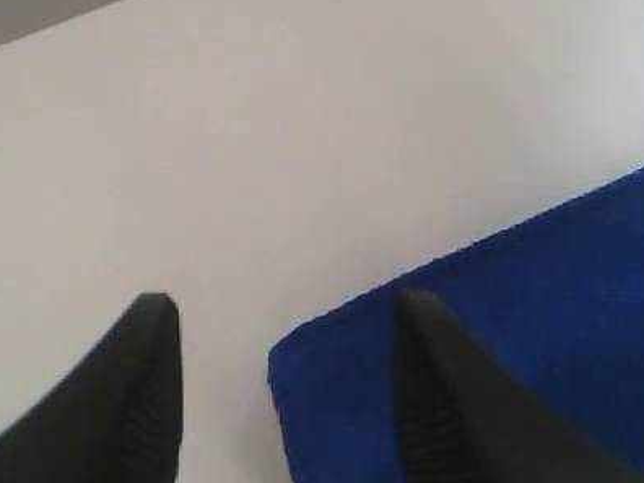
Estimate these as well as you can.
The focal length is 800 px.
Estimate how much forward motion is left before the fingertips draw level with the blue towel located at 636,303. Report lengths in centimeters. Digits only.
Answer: 9.1
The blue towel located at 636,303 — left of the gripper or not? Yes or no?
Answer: no
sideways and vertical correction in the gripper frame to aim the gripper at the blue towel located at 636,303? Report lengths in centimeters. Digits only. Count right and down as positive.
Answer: (9.8, 4.9)
